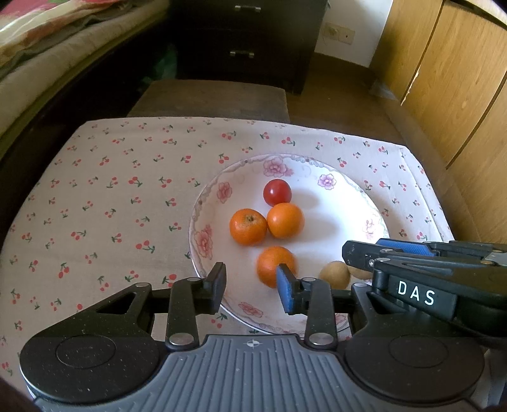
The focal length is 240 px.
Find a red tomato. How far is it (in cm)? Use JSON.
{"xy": [277, 192], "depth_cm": 22.4}
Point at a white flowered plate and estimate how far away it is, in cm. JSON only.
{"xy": [338, 212], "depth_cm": 24.0}
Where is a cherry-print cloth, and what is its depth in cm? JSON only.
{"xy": [103, 223], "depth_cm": 21.0}
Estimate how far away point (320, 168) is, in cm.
24.7
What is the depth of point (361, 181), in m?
0.287
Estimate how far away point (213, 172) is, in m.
0.269
